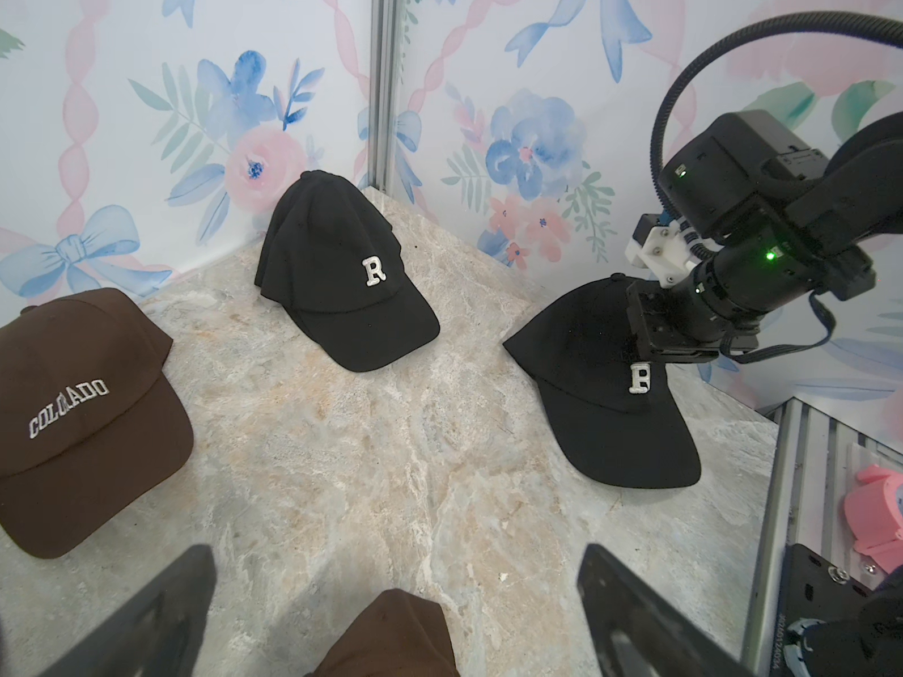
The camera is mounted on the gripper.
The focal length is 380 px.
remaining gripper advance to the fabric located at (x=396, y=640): 7.1 cm
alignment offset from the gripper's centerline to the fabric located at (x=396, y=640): left by 0.1 cm, then down by 17.5 cm
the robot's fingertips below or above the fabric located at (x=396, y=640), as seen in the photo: above
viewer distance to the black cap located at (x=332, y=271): 47.9 cm
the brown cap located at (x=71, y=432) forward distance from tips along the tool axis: 20.5 cm
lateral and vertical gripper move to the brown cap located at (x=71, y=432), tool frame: left by 28.9 cm, then down by 13.1 cm
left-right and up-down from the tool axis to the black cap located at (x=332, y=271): left by 8.3 cm, then down by 5.5 cm
